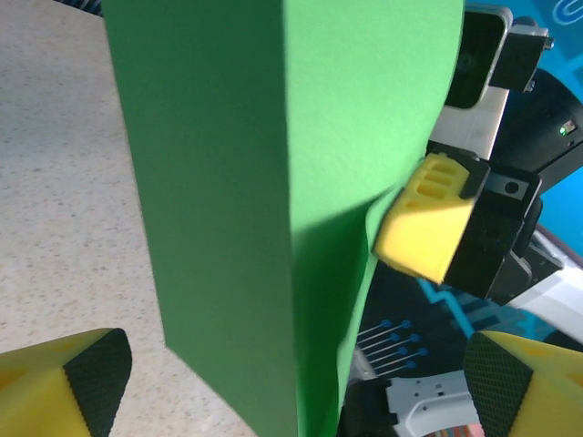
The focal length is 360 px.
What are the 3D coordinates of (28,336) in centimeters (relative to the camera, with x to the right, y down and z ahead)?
(-22.7, 10.2, 30.3)

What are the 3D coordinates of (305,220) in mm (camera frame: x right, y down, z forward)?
(4, 1, 89)

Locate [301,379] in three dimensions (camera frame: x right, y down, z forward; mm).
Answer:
(3, 49, 108)

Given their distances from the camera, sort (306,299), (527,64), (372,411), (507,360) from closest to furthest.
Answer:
(507,360)
(306,299)
(527,64)
(372,411)

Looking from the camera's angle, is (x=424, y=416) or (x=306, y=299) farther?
(x=424, y=416)

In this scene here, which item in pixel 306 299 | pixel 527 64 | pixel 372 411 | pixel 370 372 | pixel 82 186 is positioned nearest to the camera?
pixel 306 299

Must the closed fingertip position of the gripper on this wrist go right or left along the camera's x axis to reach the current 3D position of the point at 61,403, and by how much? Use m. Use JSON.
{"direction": "left", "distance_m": 0.046}

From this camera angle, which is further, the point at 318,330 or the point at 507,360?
the point at 318,330

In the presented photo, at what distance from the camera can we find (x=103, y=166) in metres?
0.463

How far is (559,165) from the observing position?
8.97 inches

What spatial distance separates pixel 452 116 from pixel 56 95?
0.489m

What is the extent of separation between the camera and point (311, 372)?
10.8 cm

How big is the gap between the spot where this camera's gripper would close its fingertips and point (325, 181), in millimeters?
44

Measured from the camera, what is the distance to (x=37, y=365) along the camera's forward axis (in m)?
0.070

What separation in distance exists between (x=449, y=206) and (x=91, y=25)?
68.5 cm

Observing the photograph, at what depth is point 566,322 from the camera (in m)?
0.312

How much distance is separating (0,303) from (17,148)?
17.4 cm

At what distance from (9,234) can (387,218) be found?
1.194 feet

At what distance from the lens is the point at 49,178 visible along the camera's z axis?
1.281 ft

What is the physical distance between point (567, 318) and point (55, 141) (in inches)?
22.31

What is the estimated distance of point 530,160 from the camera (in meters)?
0.224

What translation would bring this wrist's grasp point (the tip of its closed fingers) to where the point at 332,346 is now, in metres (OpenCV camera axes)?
(0.011, 0.006, 0.017)

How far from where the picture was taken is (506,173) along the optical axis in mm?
176

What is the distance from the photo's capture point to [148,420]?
35.1cm

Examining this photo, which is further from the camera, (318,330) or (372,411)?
(372,411)

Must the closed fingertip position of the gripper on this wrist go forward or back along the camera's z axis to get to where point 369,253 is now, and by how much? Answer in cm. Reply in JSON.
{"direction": "forward", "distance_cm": 2.2}

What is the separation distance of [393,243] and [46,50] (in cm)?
56.9
